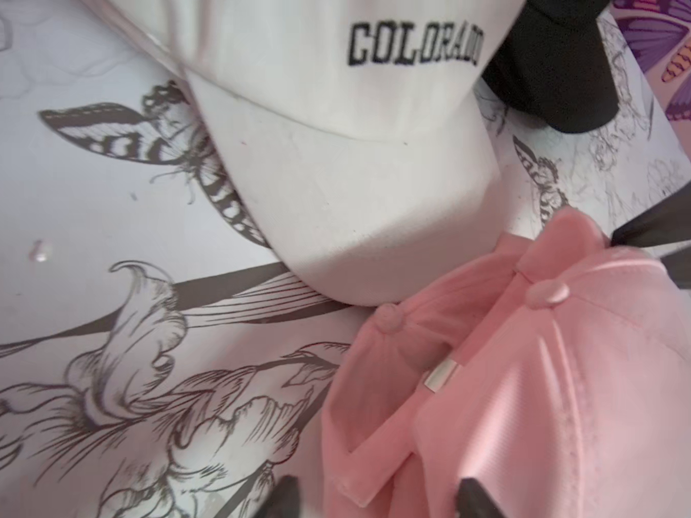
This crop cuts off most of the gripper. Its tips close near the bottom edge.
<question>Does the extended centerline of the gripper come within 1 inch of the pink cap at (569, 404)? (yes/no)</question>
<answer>no</answer>
